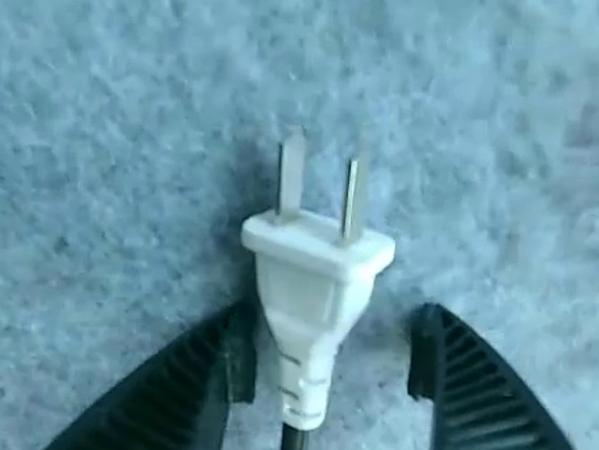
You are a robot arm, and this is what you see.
the grey carpet at (60, 92) depth (from camera):
4 inches
camera range to point (118, 302):
5 inches
depth at point (109, 31):
4 inches
camera range to point (170, 395):
4 inches
range to point (416, 239):
5 inches
point (85, 158) z-depth:
4 inches
estimated depth of point (596, 64):
4 inches
